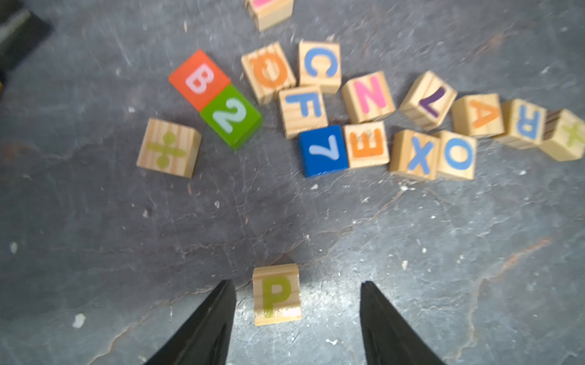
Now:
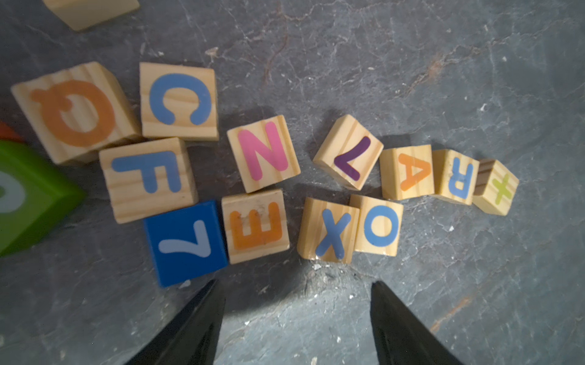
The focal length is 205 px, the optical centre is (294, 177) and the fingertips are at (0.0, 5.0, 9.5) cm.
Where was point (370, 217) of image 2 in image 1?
[449, 146]
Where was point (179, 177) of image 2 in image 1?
[320, 108]
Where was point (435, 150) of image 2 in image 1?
[501, 100]
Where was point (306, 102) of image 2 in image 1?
[392, 68]
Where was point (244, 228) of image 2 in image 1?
[358, 143]
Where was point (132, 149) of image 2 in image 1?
[295, 90]
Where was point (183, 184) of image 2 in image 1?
[322, 112]
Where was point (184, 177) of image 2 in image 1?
[322, 108]
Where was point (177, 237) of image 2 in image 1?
[319, 144]
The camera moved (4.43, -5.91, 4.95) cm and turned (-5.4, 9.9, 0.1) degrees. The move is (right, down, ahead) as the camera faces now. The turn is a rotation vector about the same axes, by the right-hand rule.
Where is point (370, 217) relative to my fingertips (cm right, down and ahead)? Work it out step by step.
Same point in image 1: (449, 146)
Lens distortion: small
Corrected for the turn = (449, 146) rotated by (5.4, -9.9, -0.1) degrees = (401, 130)
Shift in y = 130 − 217 = -87 px
Pixels from centre = 130 − 177 = -47 px
Depth = (focal length × move down − pixels from centre × move ahead) ÷ shift = (205 × (-5.91) − (-47) × 4.95) ÷ (-87) = (-1211.55 − (-232.65)) ÷ (-87) = -978.9 ÷ (-87) = 11.3 cm
Right of the camera = (x − centre x) × depth ÷ focal length = (370 − 294) × 11.3 ÷ 205 = 4.2 cm
Down from the camera = (y − centre y) × depth ÷ focal length = (217 − 177) × 11.3 ÷ 205 = 2.2 cm
From the fingertips = (right, down, depth) − fingertips = (4.2, 2.2, 11.3) − (0.0, 5.0, 9.5) = (4.2, -2.8, 1.8) cm
Would the fingertips close on that exact spot? no
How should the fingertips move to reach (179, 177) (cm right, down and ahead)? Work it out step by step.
Same point in image 1: (320, 108)
Lens distortion: small
Corrected for the turn = (320, 108) rotated by (5.4, -9.9, -0.1) degrees = (285, 86)
Shift in x = 285 − 179 = 106 px
Pixels from centre = 285 − 294 = -9 px
Depth = (focal length × move right − pixels from centre × move ahead) ÷ shift = (205 × 4.43 − (-9) × 4.95) ÷ 106 = (908.15 − (-44.55)) ÷ 106 = 952.7 ÷ 106 = 9.0 cm
Right of the camera = (x − centre x) × depth ÷ focal length = (179 − 294) × 9.0 ÷ 205 = -5.0 cm
Down from the camera = (y − centre y) × depth ÷ focal length = (177 − 177) × 9.0 ÷ 205 = 0.0 cm
From the fingertips = (right, down, depth) − fingertips = (-5.0, 0.0, 9.0) − (0.0, 5.0, 9.5) = (-5.0, -5.0, -0.5) cm
Would the fingertips close on that exact spot? no
